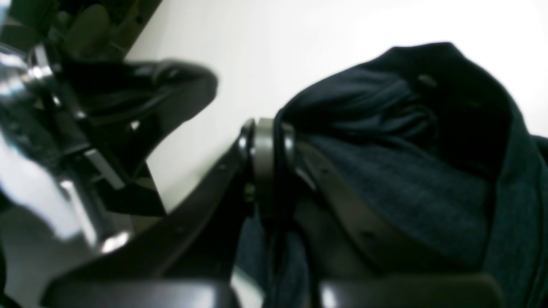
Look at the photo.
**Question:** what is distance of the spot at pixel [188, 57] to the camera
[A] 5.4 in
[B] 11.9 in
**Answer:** [B] 11.9 in

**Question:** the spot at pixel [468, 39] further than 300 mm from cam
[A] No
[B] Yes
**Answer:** [A] No

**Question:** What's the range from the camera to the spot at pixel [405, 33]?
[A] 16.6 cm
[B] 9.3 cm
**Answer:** [A] 16.6 cm

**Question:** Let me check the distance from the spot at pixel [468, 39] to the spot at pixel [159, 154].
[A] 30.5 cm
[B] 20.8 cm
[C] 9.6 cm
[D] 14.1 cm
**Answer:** [A] 30.5 cm

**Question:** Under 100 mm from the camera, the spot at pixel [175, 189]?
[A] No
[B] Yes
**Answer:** [A] No

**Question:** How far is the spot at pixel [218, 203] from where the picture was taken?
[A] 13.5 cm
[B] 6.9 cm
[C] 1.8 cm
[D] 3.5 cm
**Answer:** [B] 6.9 cm

